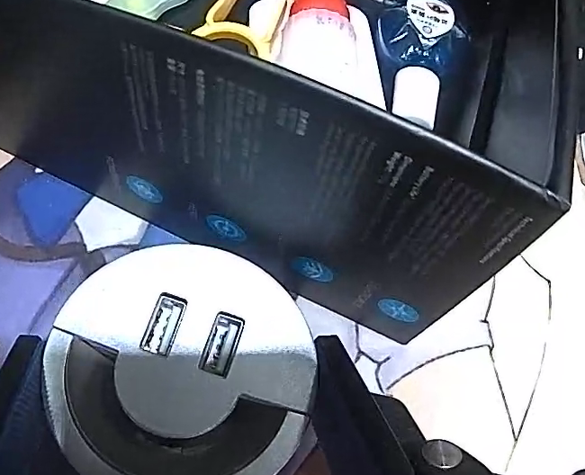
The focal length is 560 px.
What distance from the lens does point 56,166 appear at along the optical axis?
135 mm

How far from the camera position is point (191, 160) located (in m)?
0.105

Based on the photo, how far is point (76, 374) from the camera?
0.106m

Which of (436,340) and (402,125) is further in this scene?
(436,340)

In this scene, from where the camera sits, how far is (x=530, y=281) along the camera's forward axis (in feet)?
0.491

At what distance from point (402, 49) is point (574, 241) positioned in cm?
8.0

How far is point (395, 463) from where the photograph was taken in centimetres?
8.1

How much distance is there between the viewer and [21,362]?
9.7 cm

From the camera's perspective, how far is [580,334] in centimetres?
14.5

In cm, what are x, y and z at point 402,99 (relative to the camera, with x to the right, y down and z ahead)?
(3.3, -3.9, 15.6)

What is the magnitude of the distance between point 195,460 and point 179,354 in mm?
22

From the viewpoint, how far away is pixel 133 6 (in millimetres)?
153

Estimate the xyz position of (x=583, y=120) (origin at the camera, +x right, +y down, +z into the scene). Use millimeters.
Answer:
(60, -22, 100)

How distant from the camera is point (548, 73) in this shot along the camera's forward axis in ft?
0.303

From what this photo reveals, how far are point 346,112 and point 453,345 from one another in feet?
0.277

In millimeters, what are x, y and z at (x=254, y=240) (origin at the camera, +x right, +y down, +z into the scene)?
(-8, 1, 122)

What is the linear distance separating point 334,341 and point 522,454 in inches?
2.53

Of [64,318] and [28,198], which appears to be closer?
[64,318]

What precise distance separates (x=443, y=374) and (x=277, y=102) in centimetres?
8.8

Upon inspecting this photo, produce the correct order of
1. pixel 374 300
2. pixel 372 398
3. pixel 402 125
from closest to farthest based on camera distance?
pixel 402 125 → pixel 372 398 → pixel 374 300

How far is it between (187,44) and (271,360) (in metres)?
0.065

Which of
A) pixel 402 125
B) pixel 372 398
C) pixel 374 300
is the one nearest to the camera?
pixel 402 125

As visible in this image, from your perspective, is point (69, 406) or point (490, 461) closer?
point (69, 406)
